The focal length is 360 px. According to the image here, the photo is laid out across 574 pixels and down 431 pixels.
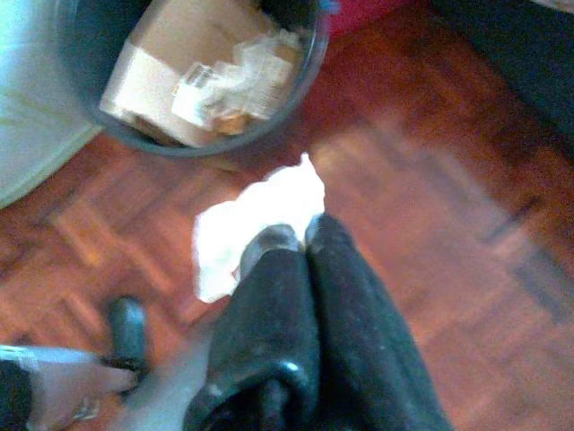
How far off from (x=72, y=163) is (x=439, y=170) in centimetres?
68.2

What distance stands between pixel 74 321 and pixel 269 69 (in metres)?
0.58

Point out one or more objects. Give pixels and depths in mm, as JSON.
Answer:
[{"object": "crumpled tissue", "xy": [255, 221], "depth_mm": 96}, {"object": "bin", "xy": [178, 81], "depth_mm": 479}]

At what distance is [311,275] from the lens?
0.235 ft

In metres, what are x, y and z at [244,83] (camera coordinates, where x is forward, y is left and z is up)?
(0.515, 0.060, 0.184)

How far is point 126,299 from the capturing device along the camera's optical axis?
658mm

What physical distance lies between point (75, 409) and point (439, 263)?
588mm

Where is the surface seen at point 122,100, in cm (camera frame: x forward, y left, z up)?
(45.3, 20.9, 14.2)

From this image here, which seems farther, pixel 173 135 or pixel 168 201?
pixel 168 201

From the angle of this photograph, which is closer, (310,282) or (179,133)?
(310,282)

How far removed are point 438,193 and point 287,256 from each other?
0.65 meters

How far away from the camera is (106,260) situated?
669mm

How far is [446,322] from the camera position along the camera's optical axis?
2.121 feet

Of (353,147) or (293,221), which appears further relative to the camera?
(353,147)

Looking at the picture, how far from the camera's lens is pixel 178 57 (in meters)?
0.47

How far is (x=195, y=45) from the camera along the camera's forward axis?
47.5 centimetres

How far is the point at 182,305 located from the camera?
660 mm

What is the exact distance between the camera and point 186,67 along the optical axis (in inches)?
18.74
